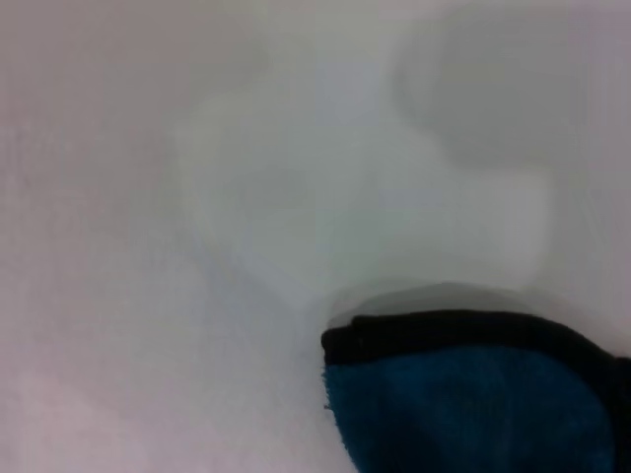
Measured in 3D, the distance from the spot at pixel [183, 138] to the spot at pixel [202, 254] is thirty-nine millimetres.
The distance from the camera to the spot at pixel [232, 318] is one hundred ninety-six millimetres.
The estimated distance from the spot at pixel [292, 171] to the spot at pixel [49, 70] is eighty-six millimetres.
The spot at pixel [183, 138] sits one hundred ninety-six millimetres from the camera.
